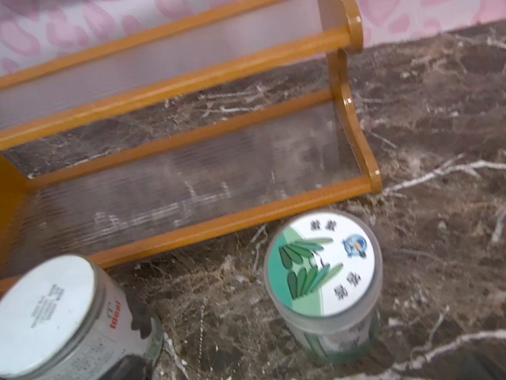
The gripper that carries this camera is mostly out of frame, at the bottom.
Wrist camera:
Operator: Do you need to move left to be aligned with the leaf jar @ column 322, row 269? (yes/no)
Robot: no
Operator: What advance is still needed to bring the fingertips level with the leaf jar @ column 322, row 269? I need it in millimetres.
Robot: In the gripper's forward direction, the gap from the tips to the leaf jar @ column 322, row 269 measures 117mm.
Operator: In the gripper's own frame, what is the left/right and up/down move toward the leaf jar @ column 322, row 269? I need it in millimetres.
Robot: To center the leaf jar @ column 322, row 269 on the tool axis, the gripper moves 16mm right and 60mm down.
